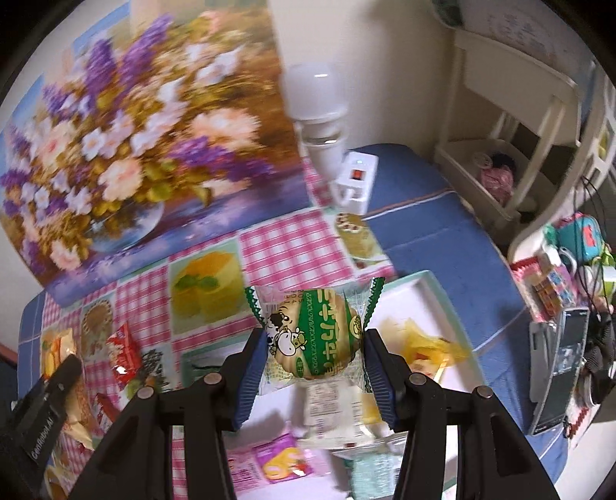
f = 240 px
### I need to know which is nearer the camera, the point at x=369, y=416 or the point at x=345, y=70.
the point at x=369, y=416

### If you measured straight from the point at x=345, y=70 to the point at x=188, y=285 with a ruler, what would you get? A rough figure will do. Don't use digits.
forty-two centimetres

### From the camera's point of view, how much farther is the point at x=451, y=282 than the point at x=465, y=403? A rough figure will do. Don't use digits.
twenty centimetres

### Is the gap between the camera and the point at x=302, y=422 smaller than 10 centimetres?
no

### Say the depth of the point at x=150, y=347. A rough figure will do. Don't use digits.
twenty-five centimetres

